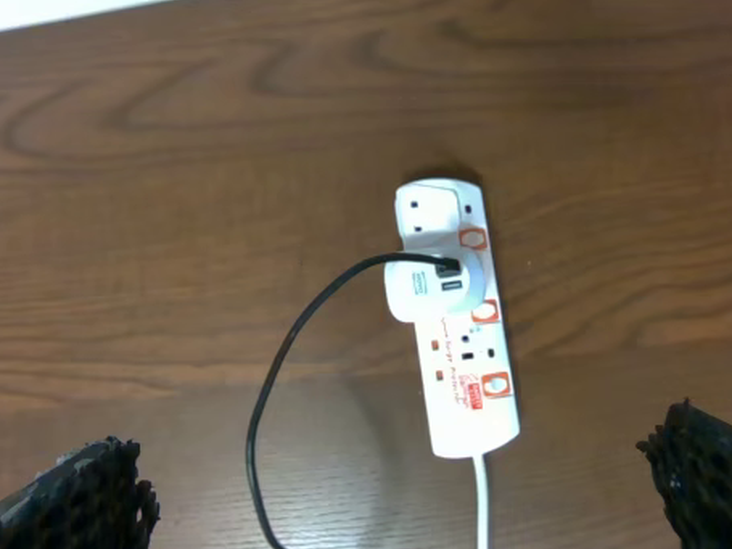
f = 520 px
is the socket at (459, 335) closer than 0.3 meters to the camera
Yes or no? no
Point (705, 445) to point (386, 495), how far? 0.357 meters
How far is the socket at (459, 335) to the white adapter at (427, 290)? 0.049 meters
How far from the camera would you say point (386, 495) is? 0.403 meters
Say the depth of the white adapter at (427, 290). 0.360 meters
Give me the range from the camera to point (689, 87). 0.409 meters
Is the camera more than 0.06 meters away from point (705, 445)? Yes or no? yes
How far does point (420, 496) lie from the point of view of this shot? 0.400 meters
